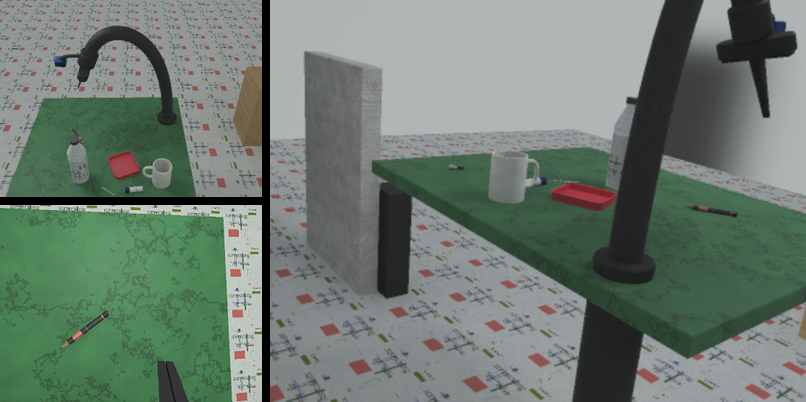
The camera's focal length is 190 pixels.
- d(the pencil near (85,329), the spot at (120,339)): 6.7 cm
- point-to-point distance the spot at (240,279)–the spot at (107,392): 135.6 cm
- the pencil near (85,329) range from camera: 33.1 cm
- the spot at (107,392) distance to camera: 34.0 cm
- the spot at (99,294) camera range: 34.8 cm
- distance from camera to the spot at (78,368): 33.5 cm
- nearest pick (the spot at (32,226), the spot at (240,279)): the spot at (32,226)
